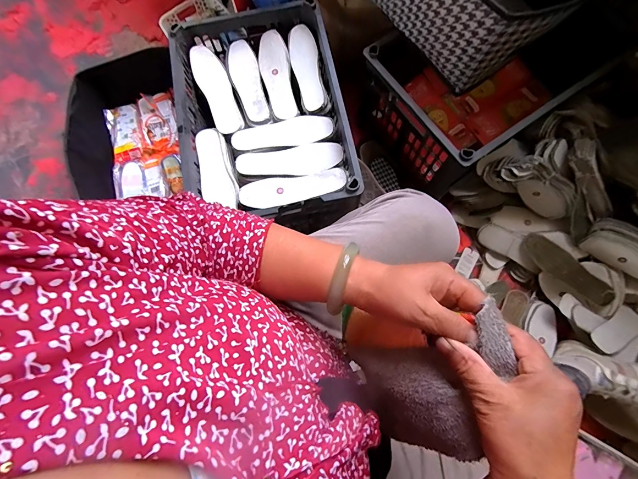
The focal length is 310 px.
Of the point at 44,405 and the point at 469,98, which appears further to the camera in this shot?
the point at 469,98

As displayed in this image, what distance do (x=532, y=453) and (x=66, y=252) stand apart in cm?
30.0

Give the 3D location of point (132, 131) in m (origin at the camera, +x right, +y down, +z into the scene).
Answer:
(-0.554, -0.321, 0.917)

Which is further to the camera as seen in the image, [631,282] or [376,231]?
[631,282]

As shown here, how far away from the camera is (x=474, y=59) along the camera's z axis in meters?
0.559

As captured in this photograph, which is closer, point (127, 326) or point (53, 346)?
point (53, 346)

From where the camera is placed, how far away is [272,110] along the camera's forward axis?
707 mm

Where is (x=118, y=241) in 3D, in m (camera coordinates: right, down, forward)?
(-0.132, 0.002, 0.203)

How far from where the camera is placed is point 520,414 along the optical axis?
20.5cm

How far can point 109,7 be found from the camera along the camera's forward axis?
1.113 metres

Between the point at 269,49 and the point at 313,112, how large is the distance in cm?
20.4

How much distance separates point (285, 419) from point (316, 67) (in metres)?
0.720

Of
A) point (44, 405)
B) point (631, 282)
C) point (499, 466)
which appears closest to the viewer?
point (44, 405)

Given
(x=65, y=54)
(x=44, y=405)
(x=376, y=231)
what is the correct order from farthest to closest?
(x=65, y=54) → (x=376, y=231) → (x=44, y=405)

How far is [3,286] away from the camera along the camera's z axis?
5.49 inches

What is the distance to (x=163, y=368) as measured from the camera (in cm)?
17.3

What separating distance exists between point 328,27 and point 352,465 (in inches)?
34.66

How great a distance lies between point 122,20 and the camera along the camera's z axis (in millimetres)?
1131

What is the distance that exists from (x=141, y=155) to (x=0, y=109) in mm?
654

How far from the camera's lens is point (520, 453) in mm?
196

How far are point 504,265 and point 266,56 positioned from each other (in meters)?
0.801

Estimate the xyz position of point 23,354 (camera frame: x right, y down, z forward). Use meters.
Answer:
(-0.126, 0.049, 0.132)

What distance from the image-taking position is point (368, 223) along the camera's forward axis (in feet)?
1.394
